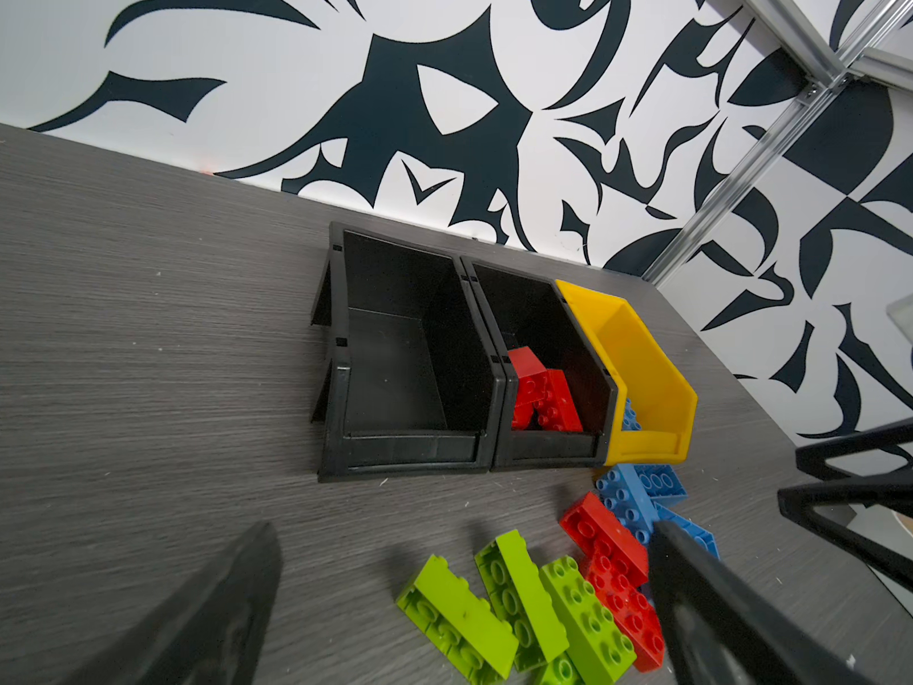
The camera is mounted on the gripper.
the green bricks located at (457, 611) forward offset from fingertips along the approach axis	6.3 centimetres
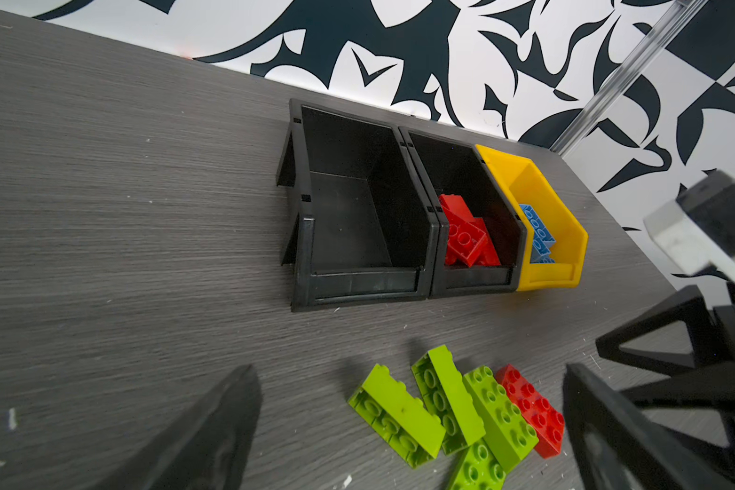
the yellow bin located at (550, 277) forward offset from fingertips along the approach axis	24.4 centimetres
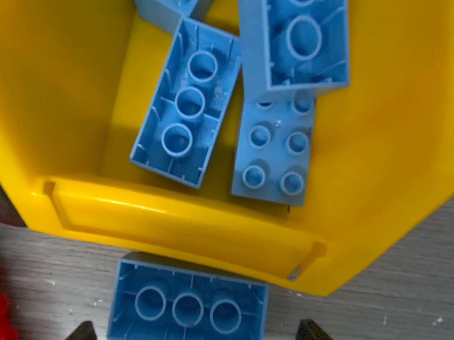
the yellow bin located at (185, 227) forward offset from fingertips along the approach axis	1.3 centimetres
